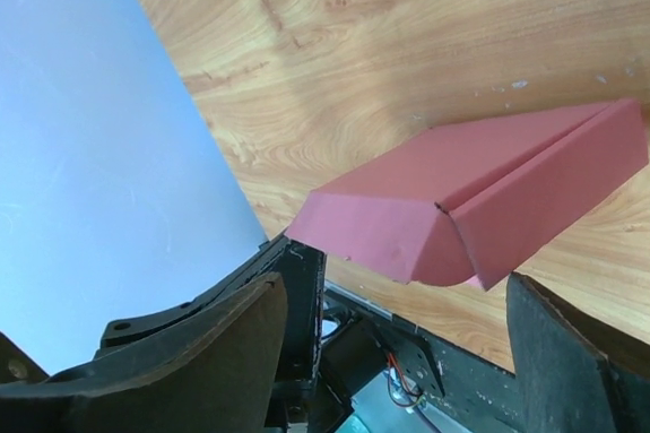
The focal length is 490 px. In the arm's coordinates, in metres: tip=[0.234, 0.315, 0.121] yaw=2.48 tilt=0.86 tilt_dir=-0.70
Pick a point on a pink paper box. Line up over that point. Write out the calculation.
Pink paper box: pixel (451, 207)
Going straight down, the gripper lands at: (388, 276)
Error right in the image ≈ 0.006 m
Error up in the image ≈ 0.023 m
Image right, in the arm's axes = (cos(yaw), sin(yaw)) = (cos(2.48), sin(2.48)) = (-0.789, 0.614)
Image up, in the arm's axes = (-sin(yaw), cos(yaw)) = (-0.614, -0.789)
Move = error right · image right + error up · image up = 0.006 · (-0.789, 0.614) + 0.023 · (-0.614, -0.789) = (-0.019, -0.014) m
Goal = tip + move = (0.234, 0.315) + (-0.019, -0.014) = (0.215, 0.301) m
Length of the move = √((-0.019)² + (-0.014)²) = 0.024 m
Lined up already (within 0.02 m)? 0.024 ≥ 0.02, so no
